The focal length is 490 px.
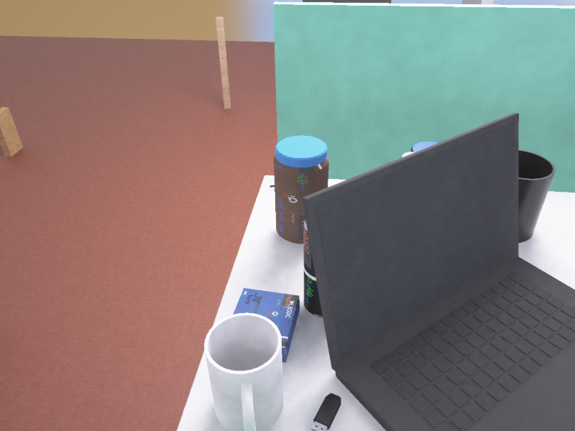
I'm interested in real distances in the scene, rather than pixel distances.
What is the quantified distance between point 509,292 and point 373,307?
207 millimetres

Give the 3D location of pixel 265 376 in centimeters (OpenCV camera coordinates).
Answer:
(-2.0, 14.7, 44.4)

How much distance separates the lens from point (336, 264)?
1.629ft

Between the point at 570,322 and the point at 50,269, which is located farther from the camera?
the point at 50,269

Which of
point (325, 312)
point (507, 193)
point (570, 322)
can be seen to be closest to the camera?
point (325, 312)

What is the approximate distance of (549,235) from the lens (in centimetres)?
74.2

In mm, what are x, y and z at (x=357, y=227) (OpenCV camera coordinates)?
(72, 12, 501)

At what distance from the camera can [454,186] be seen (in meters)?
0.573

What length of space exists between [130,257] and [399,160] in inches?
74.04

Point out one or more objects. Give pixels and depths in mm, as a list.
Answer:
- jar [297, 182]: 665 mm
- laptop [443, 292]: 607 mm
- plug [326, 413]: 495 mm

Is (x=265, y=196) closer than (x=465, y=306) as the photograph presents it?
No

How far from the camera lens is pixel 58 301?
1.969 meters

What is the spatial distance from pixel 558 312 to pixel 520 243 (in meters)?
0.152

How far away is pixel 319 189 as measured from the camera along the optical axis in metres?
0.682

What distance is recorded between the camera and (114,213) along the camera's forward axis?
2.473m

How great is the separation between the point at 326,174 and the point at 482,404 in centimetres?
34.5

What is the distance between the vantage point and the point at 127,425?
1.520 m

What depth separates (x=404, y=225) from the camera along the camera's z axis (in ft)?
1.772
